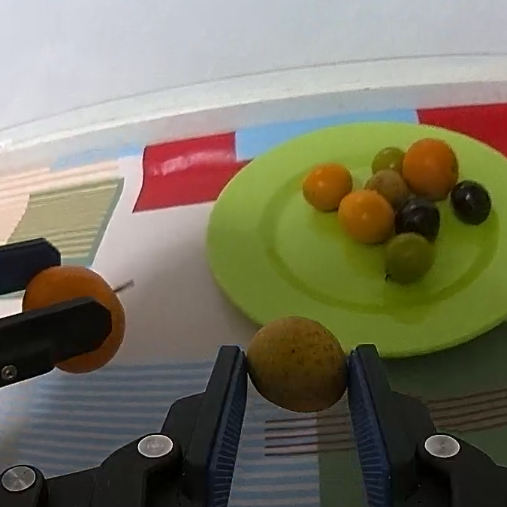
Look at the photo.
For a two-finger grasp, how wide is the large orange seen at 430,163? 3.9cm
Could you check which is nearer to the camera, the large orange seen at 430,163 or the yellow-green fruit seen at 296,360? the yellow-green fruit
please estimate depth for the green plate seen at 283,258 28.6cm
